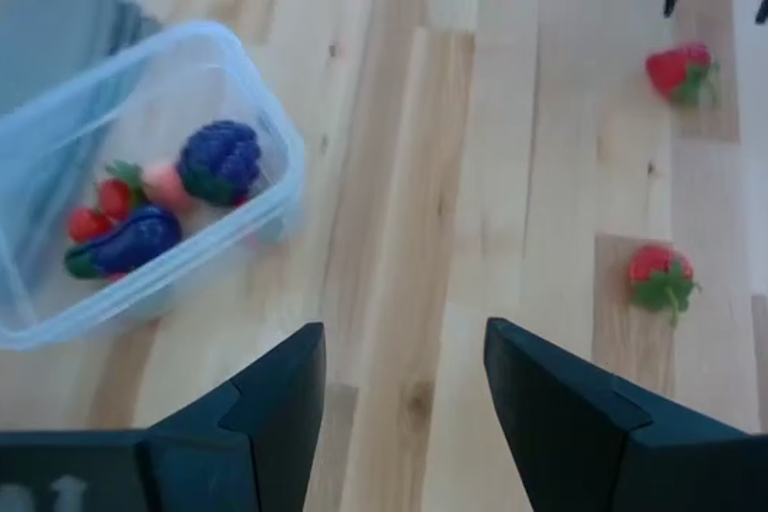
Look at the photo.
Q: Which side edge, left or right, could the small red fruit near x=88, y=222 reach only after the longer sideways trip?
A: right
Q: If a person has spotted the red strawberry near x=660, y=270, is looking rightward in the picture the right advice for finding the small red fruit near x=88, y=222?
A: no
